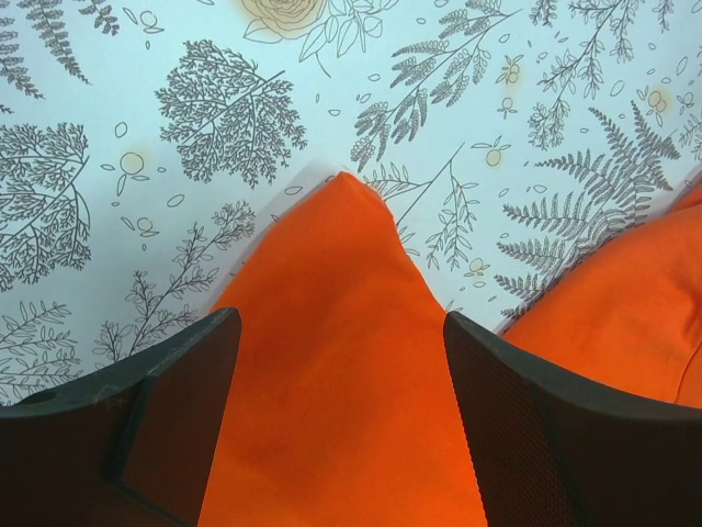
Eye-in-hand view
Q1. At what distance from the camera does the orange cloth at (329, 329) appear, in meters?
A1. Roughly 0.196 meters.

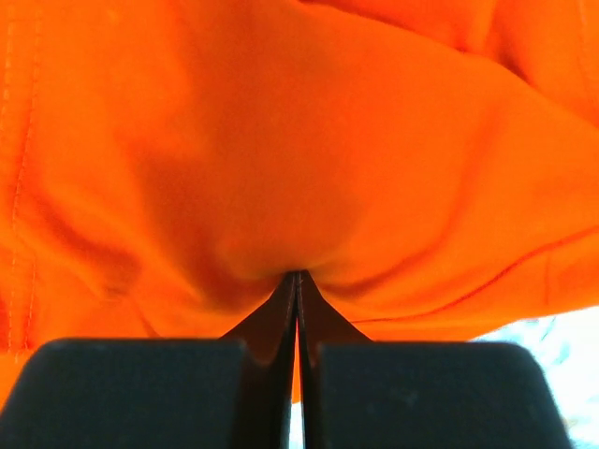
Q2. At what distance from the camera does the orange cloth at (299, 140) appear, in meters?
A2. Roughly 0.116 meters.

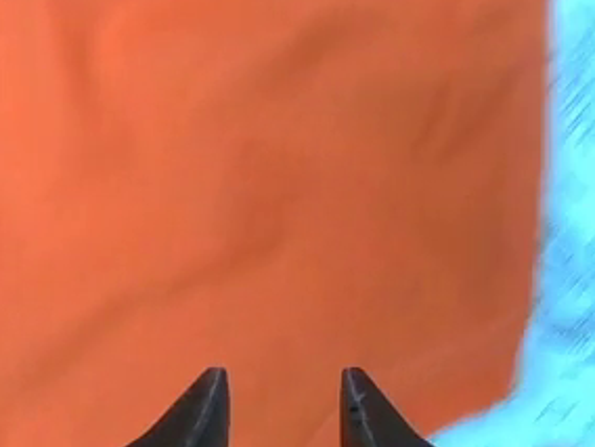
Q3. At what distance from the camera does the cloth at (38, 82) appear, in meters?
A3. Roughly 0.266 meters.

